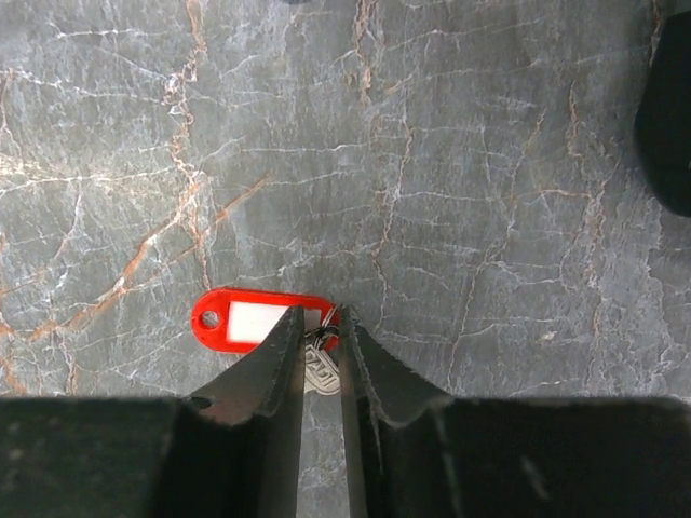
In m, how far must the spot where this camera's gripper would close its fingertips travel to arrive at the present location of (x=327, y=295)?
0.007

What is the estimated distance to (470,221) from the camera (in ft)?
0.500

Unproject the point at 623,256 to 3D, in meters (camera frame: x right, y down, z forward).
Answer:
(0.095, -0.001, 0.163)

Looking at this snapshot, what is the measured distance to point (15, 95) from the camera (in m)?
0.124

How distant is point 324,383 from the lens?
6.38 inches

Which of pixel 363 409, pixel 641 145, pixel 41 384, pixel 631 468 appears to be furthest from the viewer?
pixel 41 384

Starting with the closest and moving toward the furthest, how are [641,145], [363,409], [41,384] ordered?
[363,409] → [641,145] → [41,384]

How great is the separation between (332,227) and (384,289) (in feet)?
0.092

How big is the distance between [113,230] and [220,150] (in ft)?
0.134

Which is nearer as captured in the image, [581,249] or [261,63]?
[261,63]

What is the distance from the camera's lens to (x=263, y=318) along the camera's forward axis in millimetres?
151

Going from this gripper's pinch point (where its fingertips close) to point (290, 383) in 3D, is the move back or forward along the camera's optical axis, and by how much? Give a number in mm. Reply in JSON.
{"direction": "back", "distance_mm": 56}

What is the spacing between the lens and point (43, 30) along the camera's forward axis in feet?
0.395

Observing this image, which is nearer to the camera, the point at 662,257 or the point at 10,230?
the point at 10,230

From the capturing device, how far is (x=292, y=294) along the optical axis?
0.151m

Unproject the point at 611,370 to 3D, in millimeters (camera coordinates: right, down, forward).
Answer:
(99, 42, 177)

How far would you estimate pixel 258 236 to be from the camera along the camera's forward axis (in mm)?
145

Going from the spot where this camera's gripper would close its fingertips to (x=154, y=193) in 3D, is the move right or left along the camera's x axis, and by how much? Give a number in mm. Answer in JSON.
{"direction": "left", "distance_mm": 49}

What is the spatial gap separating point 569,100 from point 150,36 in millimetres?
124

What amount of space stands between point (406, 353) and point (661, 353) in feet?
0.320

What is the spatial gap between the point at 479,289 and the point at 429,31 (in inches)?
3.25

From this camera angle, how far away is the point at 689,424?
0.112 feet

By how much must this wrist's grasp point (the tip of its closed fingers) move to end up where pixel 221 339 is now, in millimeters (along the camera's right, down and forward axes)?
(-33, 9, 3)

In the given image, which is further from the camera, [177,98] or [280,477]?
[177,98]

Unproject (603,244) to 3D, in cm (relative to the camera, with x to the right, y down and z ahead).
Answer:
(8.7, -0.5, 16.1)

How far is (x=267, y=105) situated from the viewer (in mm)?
134

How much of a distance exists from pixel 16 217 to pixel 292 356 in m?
0.097
